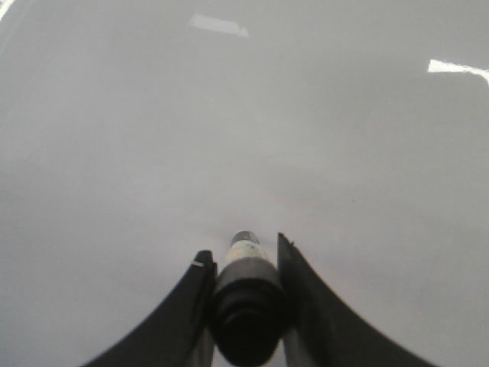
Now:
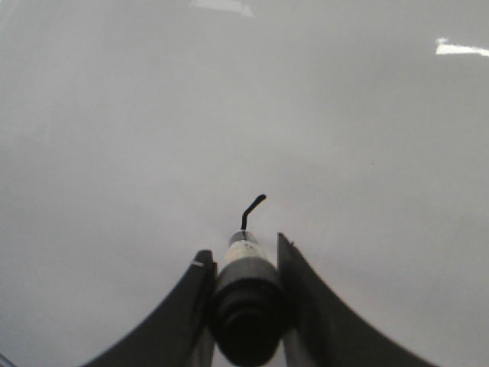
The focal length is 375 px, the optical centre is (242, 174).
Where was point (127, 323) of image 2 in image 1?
hidden
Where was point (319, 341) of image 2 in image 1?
on the gripper
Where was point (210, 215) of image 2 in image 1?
hidden
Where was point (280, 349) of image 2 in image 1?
on the gripper
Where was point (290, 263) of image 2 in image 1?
on the gripper
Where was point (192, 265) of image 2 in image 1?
on the gripper
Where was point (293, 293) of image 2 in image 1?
on the gripper
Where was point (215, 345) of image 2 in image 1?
on the gripper
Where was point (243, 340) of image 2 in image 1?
on the gripper
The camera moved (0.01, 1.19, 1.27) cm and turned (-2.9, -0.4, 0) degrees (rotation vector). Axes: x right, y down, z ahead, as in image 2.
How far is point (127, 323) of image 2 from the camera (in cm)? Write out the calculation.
Match in image 1: hidden, so can't triangulate
Depth ≈ 28.1 cm
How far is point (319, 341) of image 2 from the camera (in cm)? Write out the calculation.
Match in image 1: it moves with the camera, so can't triangulate
Depth ≈ 6.8 cm
